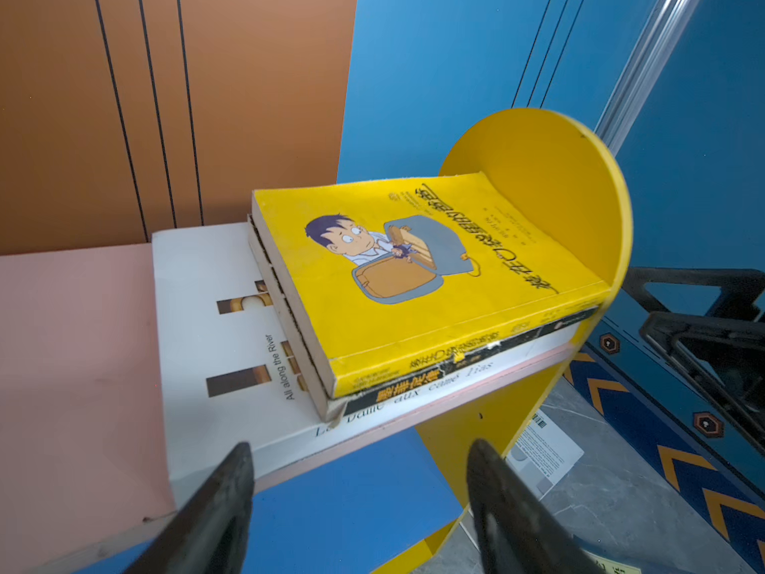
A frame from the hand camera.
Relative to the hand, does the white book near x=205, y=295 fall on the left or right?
Left.

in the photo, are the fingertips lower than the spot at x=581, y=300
Yes.

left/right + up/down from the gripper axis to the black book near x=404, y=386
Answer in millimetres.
22 mm to the right, then 35 mm down.

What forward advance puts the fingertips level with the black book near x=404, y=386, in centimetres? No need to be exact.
6 cm.

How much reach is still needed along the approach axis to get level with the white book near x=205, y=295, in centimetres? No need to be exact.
11 cm.

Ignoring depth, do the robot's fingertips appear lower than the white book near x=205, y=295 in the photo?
Yes.

